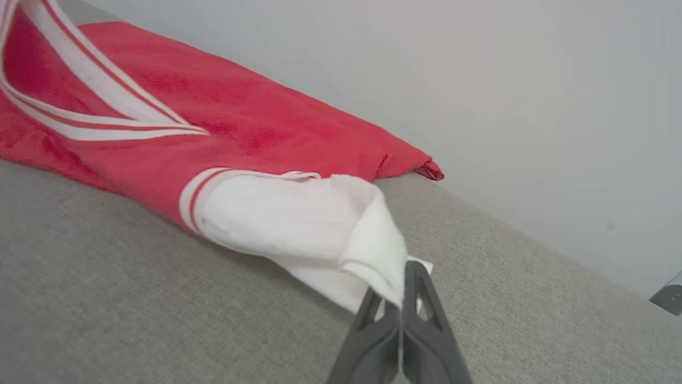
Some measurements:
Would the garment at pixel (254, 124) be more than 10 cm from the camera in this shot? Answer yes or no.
Yes

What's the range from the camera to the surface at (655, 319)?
24.6 cm

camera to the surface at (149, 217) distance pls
23.0 cm

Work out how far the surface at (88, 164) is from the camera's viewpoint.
23.5 cm

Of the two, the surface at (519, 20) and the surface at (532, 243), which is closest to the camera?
The surface at (532, 243)

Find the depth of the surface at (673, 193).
35.7 cm

